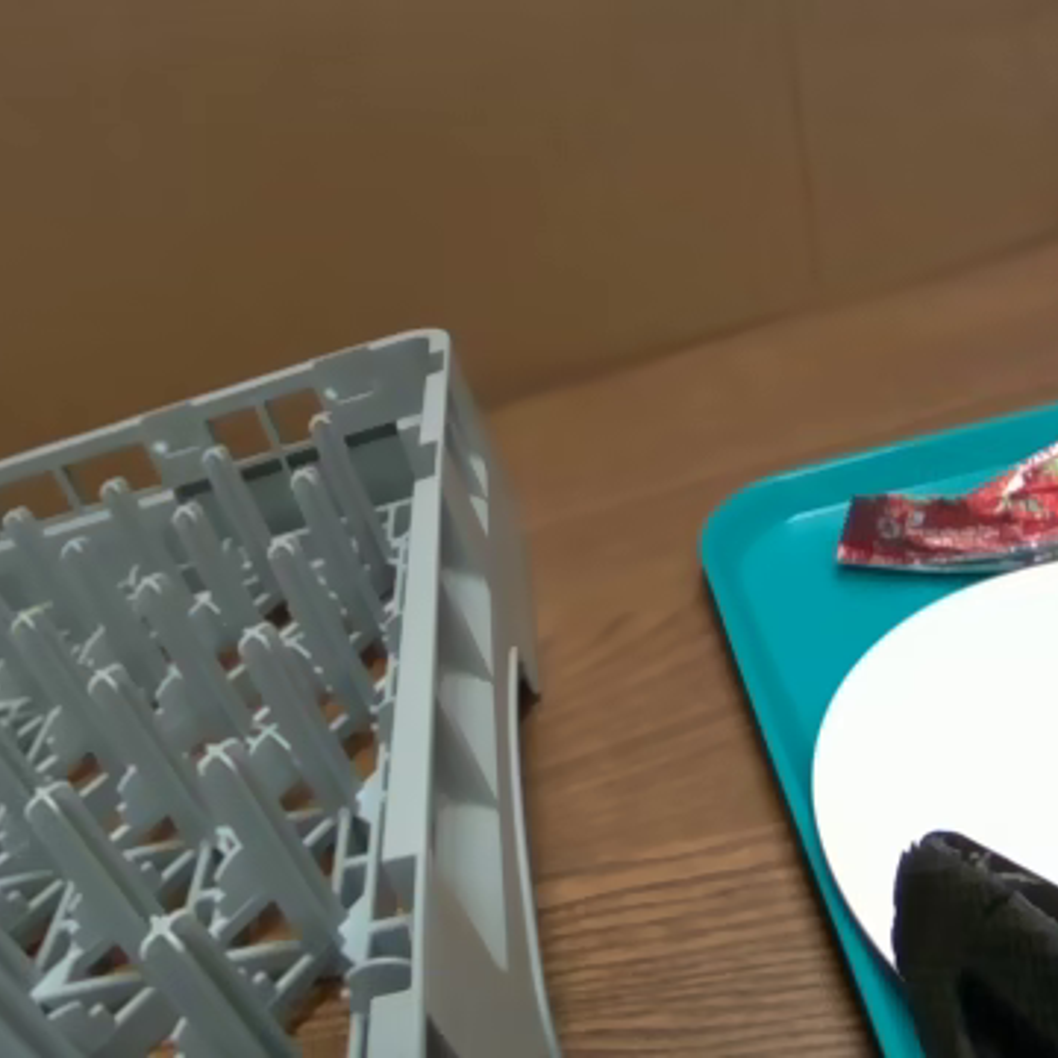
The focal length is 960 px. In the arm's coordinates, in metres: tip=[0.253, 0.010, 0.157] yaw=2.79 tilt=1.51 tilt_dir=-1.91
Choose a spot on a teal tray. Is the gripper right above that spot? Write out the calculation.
Teal tray: pixel (768, 589)
Spot straight below the gripper: below the image
Gap right in the image ≈ 0.083 m
Gap up in the image ≈ 0.249 m
Image right, in the arm's axes = (cos(yaw), sin(yaw)) = (cos(2.79), sin(2.79)) = (-0.939, 0.344)
Image up, in the arm's axes = (-sin(yaw), cos(yaw)) = (-0.344, -0.939)
Move = gap right × image right + gap up × image up = 0.083 × (-0.939, 0.344) + 0.249 × (-0.344, -0.939) = (-0.164, -0.205) m
Goal = tip + move = (0.253, 0.010) + (-0.164, -0.205) = (0.089, -0.195) m
Distance to move = √((-0.164)² + (-0.205)²) = 0.263 m
Lined up (within 0.02 m)? 0.263 ≥ 0.02, so no
